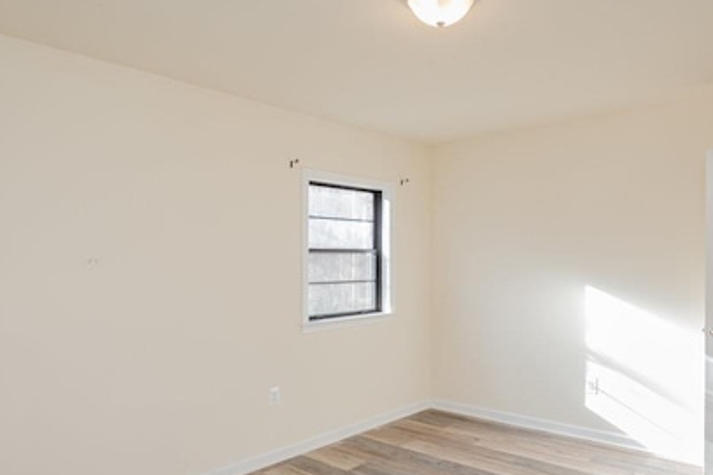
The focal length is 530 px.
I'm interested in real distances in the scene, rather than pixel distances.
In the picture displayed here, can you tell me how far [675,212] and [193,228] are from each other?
326 centimetres

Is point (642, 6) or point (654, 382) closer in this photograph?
point (642, 6)

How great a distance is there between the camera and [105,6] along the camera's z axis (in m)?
2.52

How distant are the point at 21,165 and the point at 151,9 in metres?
1.06

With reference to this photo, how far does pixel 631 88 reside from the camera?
331 centimetres

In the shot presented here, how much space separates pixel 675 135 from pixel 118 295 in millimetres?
3741

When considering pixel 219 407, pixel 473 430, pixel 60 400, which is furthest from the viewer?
pixel 473 430

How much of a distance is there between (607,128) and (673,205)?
0.78 meters

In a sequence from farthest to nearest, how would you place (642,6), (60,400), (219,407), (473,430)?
(473,430)
(219,407)
(60,400)
(642,6)

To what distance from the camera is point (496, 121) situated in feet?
13.9

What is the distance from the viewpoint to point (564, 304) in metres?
4.13

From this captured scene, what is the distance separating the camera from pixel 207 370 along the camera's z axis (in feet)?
11.6

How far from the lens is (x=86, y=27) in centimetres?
275

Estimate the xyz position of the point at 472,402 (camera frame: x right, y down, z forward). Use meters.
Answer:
(1.07, 1.52, 4.72)

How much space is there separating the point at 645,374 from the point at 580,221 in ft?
4.10

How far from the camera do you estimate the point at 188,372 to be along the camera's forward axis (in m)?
3.45

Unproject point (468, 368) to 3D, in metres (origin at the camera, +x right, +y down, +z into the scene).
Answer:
(1.04, 1.22, 4.77)

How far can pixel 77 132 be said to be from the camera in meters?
3.09

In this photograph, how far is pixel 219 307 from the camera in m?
3.61

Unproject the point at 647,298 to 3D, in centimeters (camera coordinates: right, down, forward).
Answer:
(213, 45, 365)

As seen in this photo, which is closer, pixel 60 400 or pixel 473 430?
pixel 60 400

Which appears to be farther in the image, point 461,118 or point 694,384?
point 461,118

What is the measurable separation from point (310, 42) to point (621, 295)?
281 cm
